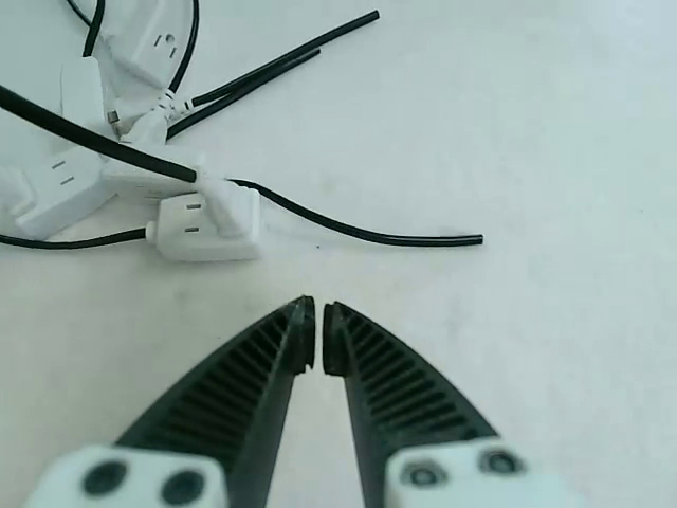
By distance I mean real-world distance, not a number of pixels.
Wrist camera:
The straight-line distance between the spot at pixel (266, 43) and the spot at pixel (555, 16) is 0.18 m.
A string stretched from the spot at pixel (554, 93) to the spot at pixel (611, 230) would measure 0.09 m.
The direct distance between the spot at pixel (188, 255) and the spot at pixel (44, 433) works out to 0.09 m.
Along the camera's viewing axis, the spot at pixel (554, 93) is 0.27 m out.
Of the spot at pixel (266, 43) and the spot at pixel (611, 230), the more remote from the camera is the spot at pixel (266, 43).
